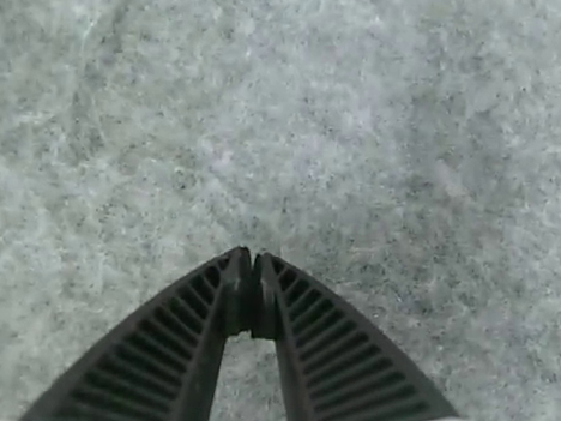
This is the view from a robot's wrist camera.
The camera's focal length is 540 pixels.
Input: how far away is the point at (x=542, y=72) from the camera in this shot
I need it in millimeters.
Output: It's about 183 mm away.
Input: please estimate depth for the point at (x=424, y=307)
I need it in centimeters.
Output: Approximately 16.9 cm.
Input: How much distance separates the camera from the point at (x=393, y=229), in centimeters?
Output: 17.0 cm.
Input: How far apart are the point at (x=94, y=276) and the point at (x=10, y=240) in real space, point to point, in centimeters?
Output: Roughly 2.5 cm.
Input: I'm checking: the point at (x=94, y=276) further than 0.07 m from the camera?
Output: yes
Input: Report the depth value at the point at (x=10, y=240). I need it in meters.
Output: 0.150 m.
